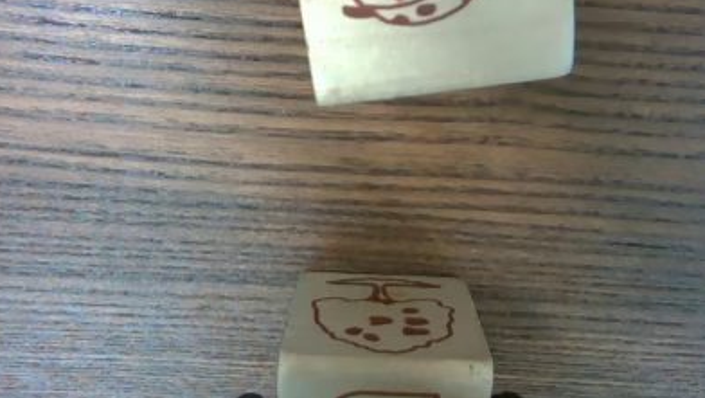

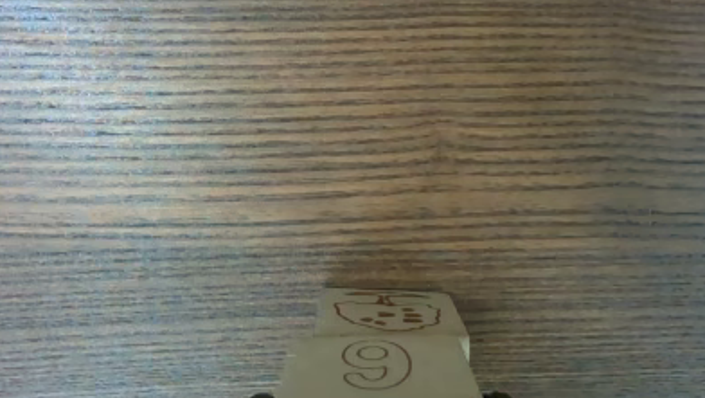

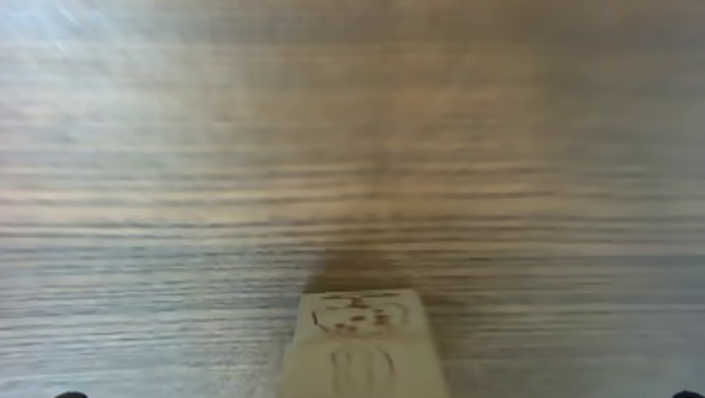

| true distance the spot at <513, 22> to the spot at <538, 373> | 94mm. |
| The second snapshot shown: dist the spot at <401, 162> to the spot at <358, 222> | 17mm. |
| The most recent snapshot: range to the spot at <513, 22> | 140mm. |
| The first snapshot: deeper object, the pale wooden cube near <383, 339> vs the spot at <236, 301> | The spot at <236, 301>. |
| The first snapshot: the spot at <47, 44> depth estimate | 99mm. |
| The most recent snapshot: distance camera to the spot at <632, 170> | 147mm. |
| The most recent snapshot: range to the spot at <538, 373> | 159mm. |
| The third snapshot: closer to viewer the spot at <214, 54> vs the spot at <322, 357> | The spot at <322, 357>. |
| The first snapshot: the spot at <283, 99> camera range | 100mm. |
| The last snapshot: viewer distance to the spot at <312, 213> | 149mm. |
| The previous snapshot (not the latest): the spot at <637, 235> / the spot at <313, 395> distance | 92mm. |
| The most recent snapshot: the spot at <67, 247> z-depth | 151mm. |
